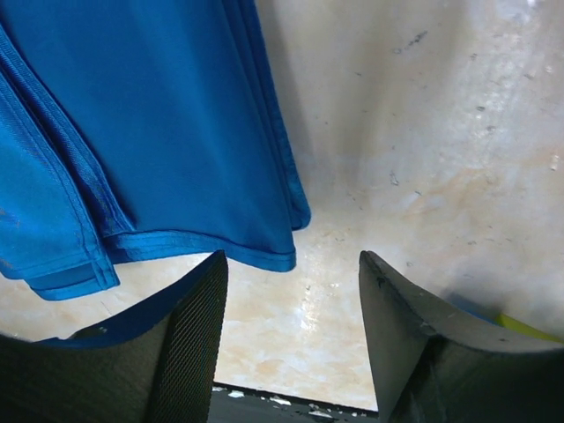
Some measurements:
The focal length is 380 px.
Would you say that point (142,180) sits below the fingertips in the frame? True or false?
False.
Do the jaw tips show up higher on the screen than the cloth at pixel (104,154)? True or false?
False.
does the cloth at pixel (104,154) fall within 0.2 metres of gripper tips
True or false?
True.
